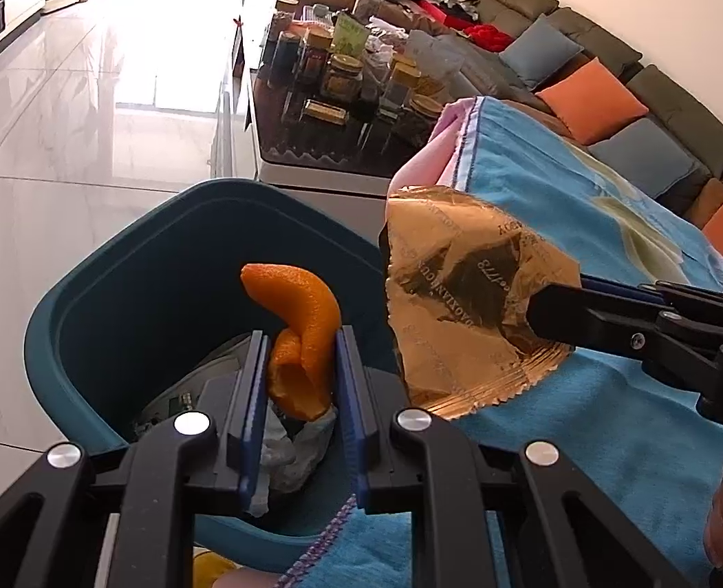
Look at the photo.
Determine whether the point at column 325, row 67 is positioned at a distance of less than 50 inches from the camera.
yes
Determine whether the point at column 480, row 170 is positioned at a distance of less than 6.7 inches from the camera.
no
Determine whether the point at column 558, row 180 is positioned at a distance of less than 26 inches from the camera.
yes
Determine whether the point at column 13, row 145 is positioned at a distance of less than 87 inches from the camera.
yes
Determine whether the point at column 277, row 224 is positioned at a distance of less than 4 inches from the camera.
no
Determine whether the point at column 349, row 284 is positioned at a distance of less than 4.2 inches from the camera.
no
